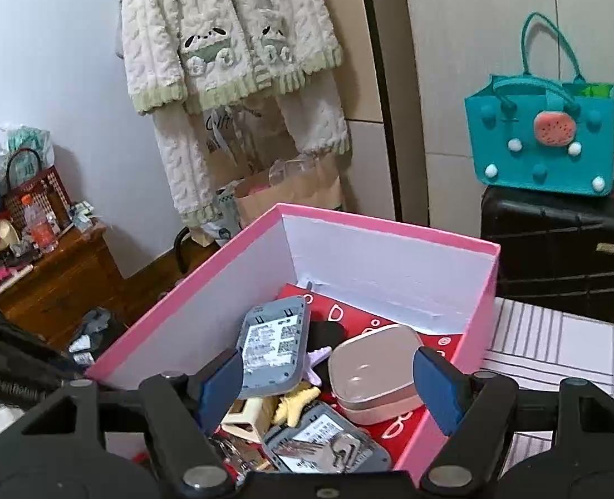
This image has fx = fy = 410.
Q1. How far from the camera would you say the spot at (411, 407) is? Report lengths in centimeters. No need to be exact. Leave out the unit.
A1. 27

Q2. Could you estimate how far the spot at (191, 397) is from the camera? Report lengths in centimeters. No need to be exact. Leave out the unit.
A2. 9

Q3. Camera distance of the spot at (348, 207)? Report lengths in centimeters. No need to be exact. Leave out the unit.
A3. 150

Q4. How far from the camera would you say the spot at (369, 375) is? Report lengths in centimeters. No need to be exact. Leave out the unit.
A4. 29

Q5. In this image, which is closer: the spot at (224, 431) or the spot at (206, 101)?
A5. spot at (224, 431)

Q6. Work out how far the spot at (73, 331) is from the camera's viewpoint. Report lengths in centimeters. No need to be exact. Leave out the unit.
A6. 109

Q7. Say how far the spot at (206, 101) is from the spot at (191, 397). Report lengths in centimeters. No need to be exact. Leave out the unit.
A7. 95

